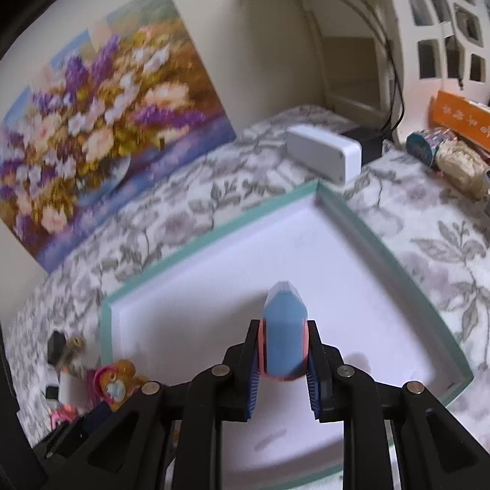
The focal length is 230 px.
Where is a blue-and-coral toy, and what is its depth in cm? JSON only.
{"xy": [285, 336], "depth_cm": 9.6}
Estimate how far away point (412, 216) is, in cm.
20.8
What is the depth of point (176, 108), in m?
0.306
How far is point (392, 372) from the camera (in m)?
0.141
